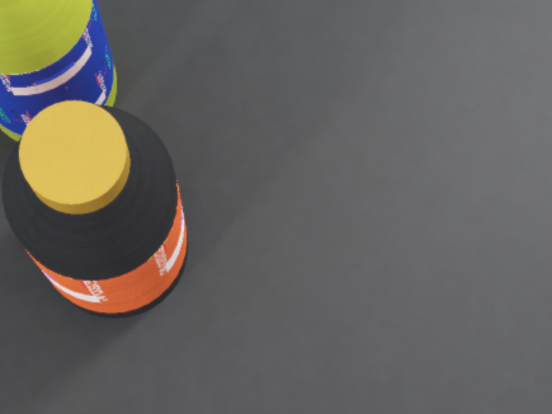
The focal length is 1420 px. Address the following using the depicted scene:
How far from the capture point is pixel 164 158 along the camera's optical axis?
1.436ft

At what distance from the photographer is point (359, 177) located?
0.544 m

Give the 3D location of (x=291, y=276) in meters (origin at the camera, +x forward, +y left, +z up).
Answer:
(0.535, -0.006, -0.026)

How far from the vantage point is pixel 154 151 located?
0.433 metres

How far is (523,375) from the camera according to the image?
0.529 m

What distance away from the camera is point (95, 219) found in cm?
41.4

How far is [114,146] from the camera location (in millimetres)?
398

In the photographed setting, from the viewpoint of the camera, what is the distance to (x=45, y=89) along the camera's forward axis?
0.473m

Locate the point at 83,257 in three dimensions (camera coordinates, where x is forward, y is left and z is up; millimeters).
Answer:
(427, 58, -15)

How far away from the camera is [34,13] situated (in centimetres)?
42.6

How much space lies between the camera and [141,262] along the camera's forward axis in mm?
445
